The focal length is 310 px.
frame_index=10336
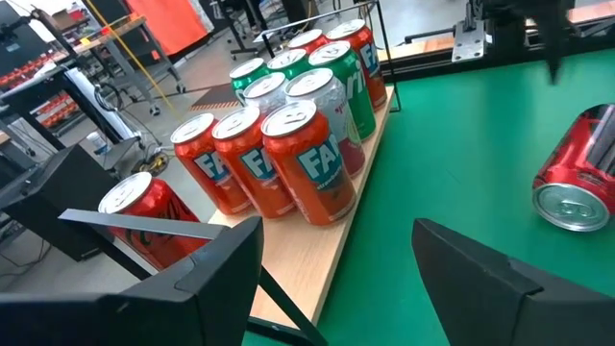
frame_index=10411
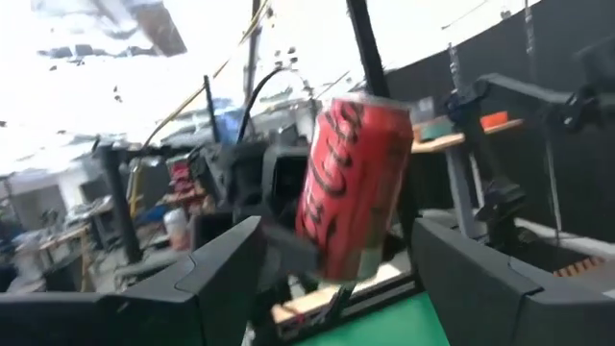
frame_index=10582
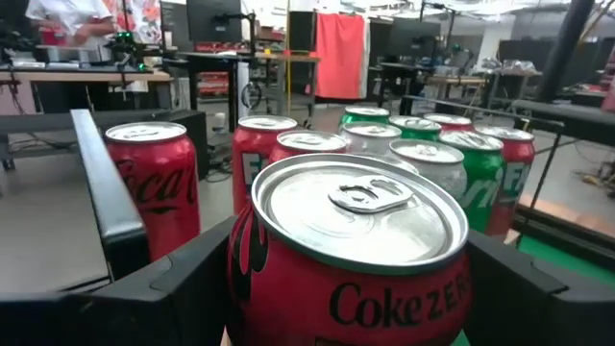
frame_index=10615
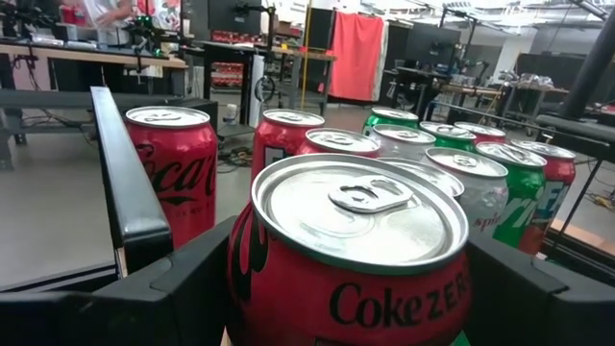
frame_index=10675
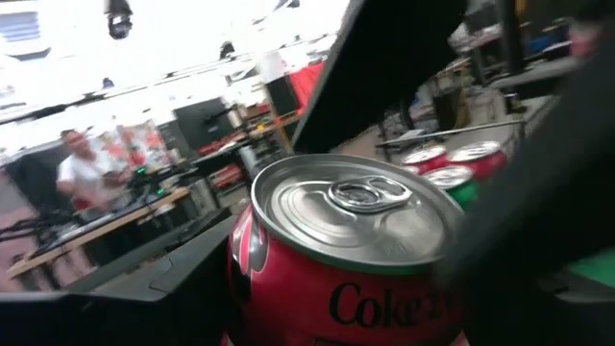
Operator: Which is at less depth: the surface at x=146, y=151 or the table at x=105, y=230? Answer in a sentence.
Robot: Of the table at x=105, y=230 and the surface at x=146, y=151, the one nearer the lens is the table at x=105, y=230.
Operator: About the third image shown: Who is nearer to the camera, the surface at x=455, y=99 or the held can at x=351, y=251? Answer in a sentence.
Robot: Of the surface at x=455, y=99 and the held can at x=351, y=251, the camera is closer to the held can at x=351, y=251.
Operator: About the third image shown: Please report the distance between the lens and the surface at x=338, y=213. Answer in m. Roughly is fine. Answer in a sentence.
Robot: The distance between the lens and the surface at x=338, y=213 is 0.07m.
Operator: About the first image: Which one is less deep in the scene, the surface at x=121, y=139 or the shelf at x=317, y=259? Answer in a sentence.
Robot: Depth-wise, of the surface at x=121, y=139 and the shelf at x=317, y=259, the nearer is the shelf at x=317, y=259.
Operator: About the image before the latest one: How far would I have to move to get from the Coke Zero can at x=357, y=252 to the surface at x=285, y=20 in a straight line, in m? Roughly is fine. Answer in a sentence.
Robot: Measured in 3D, the distance from the Coke Zero can at x=357, y=252 to the surface at x=285, y=20 is 5.70m.
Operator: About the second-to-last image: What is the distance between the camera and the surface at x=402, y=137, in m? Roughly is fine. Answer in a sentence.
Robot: The distance between the lens and the surface at x=402, y=137 is 0.25m.
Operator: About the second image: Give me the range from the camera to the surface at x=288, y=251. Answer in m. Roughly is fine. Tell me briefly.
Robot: Measured from the camera, the surface at x=288, y=251 is 0.19m away.
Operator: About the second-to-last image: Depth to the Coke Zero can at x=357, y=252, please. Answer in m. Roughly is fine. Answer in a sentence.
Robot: From where the picture was taken, the Coke Zero can at x=357, y=252 is about 0.06m away.
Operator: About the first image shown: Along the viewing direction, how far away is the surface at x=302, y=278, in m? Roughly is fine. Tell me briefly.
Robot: The surface at x=302, y=278 is at a depth of 0.30m.
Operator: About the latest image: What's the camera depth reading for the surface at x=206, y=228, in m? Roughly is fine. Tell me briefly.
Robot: From the lens, the surface at x=206, y=228 is about 2.31m away.
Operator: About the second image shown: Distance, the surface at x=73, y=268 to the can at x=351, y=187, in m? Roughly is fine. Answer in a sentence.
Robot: The surface at x=73, y=268 and the can at x=351, y=187 sit about 4.44m from each other.
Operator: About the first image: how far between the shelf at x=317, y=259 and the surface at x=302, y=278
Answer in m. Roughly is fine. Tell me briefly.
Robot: Straight-line distance, the shelf at x=317, y=259 to the surface at x=302, y=278: 0.02m.
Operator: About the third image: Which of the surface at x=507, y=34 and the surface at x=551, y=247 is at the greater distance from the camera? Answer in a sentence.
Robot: Between the surface at x=507, y=34 and the surface at x=551, y=247, the more distant from the lens is the surface at x=507, y=34.
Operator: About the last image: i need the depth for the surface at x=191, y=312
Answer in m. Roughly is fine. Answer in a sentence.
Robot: The picture puts the surface at x=191, y=312 at a depth of 0.07m.
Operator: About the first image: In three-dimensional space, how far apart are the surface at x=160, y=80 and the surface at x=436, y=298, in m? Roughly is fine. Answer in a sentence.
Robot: The real-world distance between the surface at x=160, y=80 and the surface at x=436, y=298 is approximately 5.11m.
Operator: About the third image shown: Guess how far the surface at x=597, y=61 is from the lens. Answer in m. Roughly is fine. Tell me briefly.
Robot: The camera is separated from the surface at x=597, y=61 by 4.25m.
